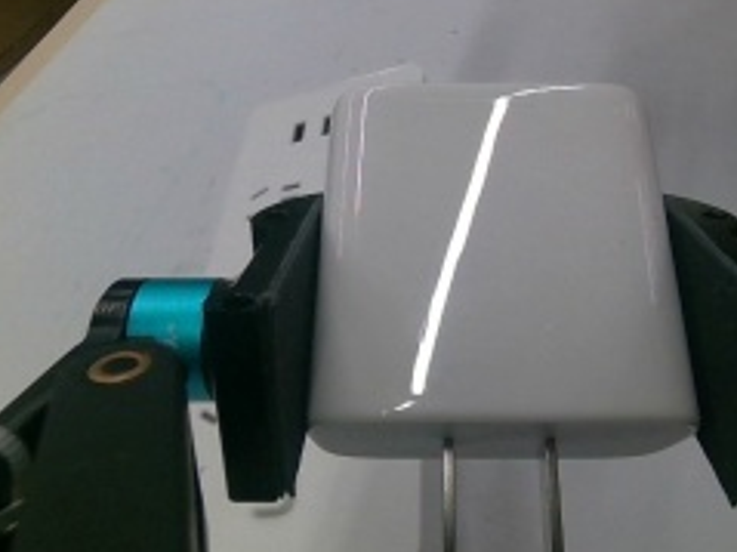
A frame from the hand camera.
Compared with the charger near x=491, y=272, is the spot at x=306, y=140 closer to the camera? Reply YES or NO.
NO
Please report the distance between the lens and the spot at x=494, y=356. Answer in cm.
8.8 cm
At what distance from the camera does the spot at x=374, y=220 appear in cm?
9.8 cm
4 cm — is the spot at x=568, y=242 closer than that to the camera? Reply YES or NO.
NO
